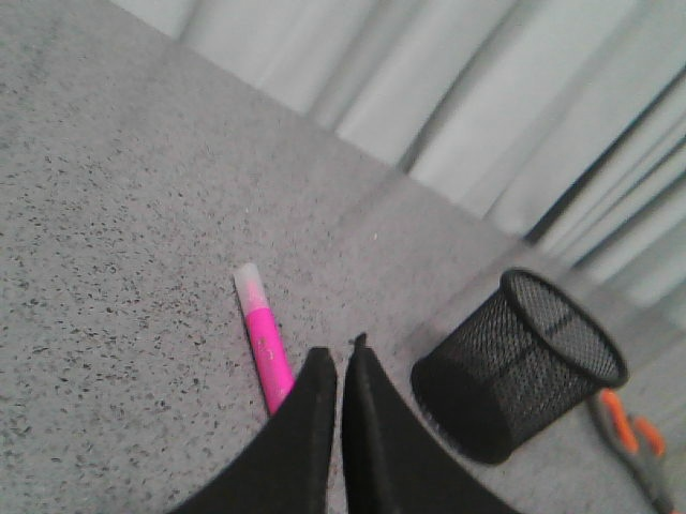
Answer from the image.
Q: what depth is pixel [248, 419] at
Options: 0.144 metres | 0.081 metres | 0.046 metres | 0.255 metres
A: 0.255 metres
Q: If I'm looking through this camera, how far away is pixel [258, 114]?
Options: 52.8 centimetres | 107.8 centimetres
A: 52.8 centimetres
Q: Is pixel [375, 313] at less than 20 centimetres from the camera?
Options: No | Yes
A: No
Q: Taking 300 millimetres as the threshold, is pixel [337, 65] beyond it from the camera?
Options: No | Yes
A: Yes
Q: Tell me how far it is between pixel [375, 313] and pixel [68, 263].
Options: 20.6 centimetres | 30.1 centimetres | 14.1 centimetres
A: 20.6 centimetres
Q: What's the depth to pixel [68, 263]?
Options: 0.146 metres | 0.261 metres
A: 0.261 metres
